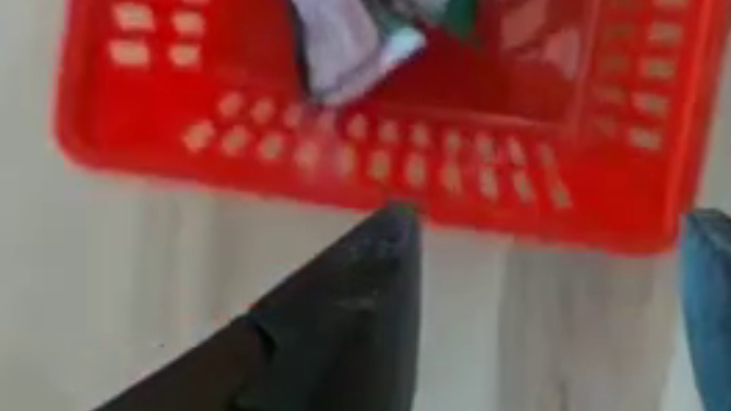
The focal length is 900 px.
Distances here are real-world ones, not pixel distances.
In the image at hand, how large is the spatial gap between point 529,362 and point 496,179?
0.07 metres

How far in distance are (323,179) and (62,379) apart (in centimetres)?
10.5

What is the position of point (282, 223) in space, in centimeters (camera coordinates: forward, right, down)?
(22.2, -1.9, 0.4)

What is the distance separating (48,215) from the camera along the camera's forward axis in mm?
227

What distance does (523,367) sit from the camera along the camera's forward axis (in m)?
0.22

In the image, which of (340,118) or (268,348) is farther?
(340,118)

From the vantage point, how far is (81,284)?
229 mm

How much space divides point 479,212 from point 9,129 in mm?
123

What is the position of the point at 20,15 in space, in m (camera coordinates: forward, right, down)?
(0.219, -0.080, -0.045)

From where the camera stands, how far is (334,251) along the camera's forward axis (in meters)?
0.09

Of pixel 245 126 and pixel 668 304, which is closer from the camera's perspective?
pixel 245 126

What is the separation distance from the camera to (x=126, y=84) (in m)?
0.17

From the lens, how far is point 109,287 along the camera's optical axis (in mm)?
228

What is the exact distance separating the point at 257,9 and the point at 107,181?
55mm

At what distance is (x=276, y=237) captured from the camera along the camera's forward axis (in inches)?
8.78

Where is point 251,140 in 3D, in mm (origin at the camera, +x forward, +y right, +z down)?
(176, -21, -13)

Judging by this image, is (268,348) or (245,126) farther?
(245,126)

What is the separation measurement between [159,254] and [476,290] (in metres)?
0.08

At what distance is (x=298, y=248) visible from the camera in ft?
0.73

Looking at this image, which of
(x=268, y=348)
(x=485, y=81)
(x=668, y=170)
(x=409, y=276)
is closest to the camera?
(x=268, y=348)

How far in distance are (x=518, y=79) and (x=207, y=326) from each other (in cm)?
9.6

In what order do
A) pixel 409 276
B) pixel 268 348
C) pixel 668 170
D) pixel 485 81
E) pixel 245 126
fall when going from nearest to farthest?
pixel 268 348 < pixel 409 276 < pixel 668 170 < pixel 245 126 < pixel 485 81

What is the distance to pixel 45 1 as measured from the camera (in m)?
0.22
